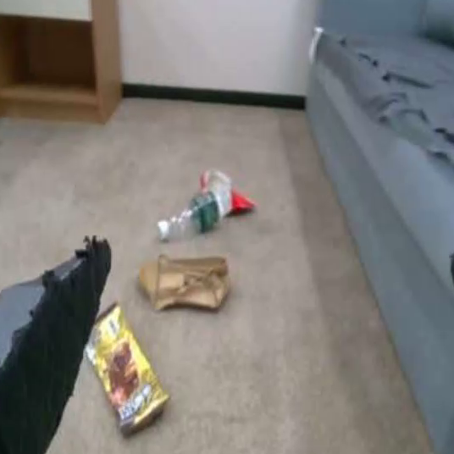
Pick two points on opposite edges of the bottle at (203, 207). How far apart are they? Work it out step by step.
True size ≈ 20.7 cm
Endpoints: (168, 241), (230, 182)
Apparent size = sqrt((230 - 168)^2 + (241 - 182)^2) = 86 px
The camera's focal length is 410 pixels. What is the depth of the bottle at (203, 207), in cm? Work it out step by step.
Distance = focal length * true size / apparent size = 410 * 20.7 / 86 = 98.7 cm
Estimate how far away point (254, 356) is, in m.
0.721
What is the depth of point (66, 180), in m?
1.174
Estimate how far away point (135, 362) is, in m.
0.668
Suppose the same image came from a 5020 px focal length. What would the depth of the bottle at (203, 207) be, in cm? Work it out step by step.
Distance = focal length * true size / apparent size = 5020 * 20.7 / 86 = 1208.3 cm
